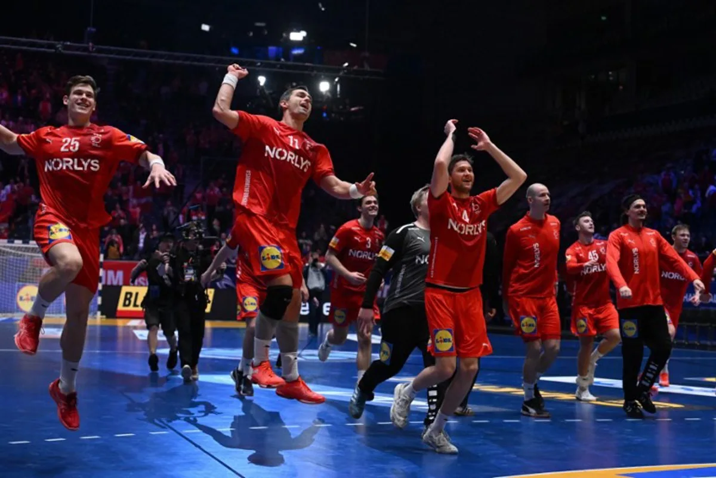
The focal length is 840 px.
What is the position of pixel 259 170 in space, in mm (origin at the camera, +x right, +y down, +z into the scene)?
(-827, -575, 7102)

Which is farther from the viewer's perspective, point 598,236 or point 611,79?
point 611,79

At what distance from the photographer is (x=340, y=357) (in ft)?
48.9

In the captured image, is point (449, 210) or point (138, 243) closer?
point (449, 210)

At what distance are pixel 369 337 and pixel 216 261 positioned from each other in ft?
6.07

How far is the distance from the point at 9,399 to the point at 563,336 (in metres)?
16.6

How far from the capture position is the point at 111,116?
29.6 metres

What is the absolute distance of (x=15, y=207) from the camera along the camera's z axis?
82.3ft

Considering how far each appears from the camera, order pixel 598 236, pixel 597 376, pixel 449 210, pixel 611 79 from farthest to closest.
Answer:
pixel 611 79 → pixel 598 236 → pixel 597 376 → pixel 449 210

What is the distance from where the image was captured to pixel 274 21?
1374 inches

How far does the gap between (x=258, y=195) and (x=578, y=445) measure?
133 inches

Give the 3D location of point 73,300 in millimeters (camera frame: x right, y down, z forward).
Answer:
(-2155, 464, 6391)

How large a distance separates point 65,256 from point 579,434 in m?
4.64

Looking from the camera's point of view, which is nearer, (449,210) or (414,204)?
(449,210)

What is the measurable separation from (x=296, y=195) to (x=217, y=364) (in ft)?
20.8

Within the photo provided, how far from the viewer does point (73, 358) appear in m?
6.59

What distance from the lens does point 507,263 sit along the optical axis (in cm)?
917

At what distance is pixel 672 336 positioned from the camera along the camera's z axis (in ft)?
31.3

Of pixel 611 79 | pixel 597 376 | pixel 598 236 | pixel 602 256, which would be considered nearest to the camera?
pixel 602 256

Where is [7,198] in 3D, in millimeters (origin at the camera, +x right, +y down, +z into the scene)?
(-10387, -1211, 24984)

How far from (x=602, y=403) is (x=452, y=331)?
4013 mm

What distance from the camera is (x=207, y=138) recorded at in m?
30.6

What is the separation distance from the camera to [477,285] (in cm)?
675
